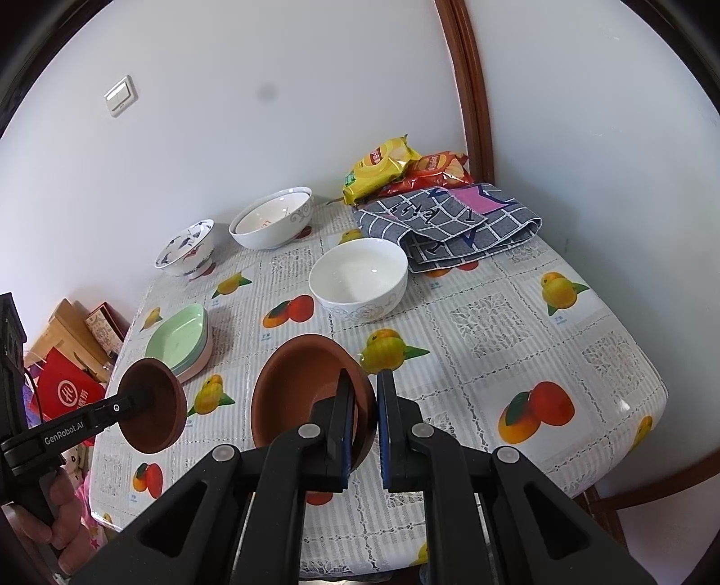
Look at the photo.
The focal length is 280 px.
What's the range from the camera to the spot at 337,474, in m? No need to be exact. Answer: In this image, the depth of the spot at 337,474 is roughly 0.07 m.
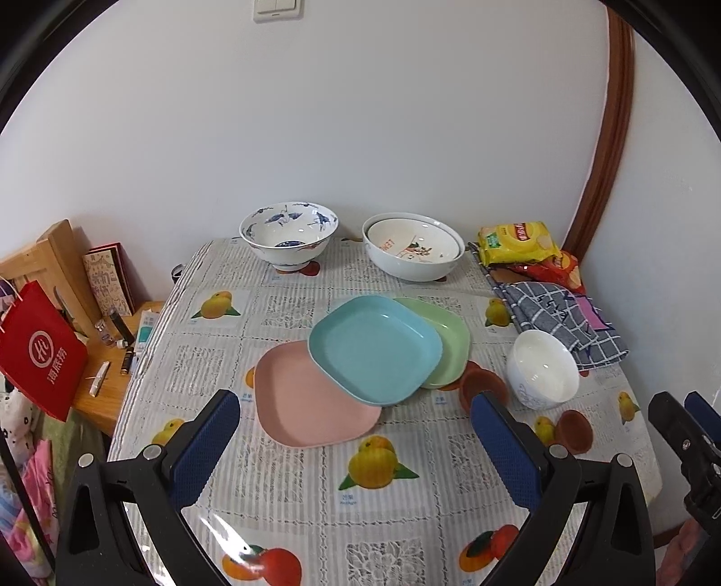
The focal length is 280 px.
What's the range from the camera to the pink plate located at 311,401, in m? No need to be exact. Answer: In this image, the depth of the pink plate located at 311,401 is roughly 0.32 m.
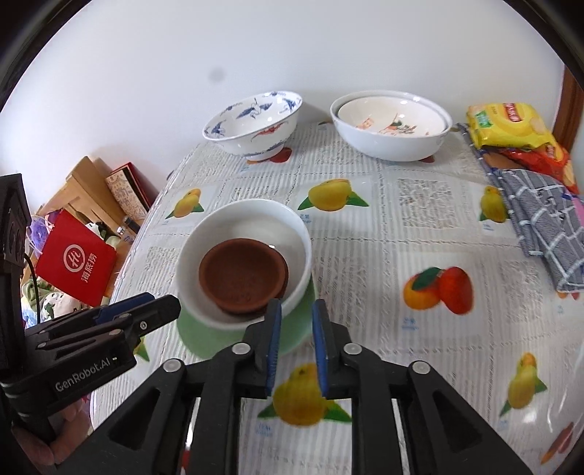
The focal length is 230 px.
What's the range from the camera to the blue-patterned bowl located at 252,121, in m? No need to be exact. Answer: In this image, the depth of the blue-patterned bowl located at 252,121 is roughly 0.40 m.
